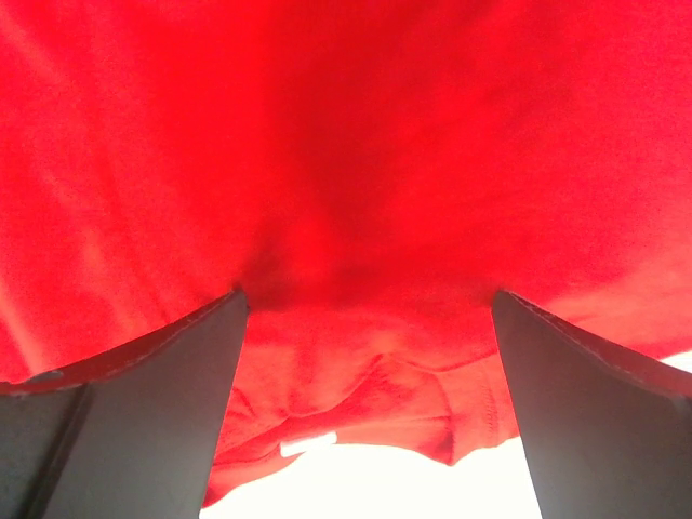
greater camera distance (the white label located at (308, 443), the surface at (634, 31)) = The white label located at (308, 443).
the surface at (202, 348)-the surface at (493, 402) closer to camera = The surface at (202, 348).
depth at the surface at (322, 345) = 15.1 centimetres.
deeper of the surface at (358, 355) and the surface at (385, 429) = The surface at (385, 429).
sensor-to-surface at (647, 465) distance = 6.6 centimetres.
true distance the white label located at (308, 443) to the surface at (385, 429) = 3.6 centimetres.
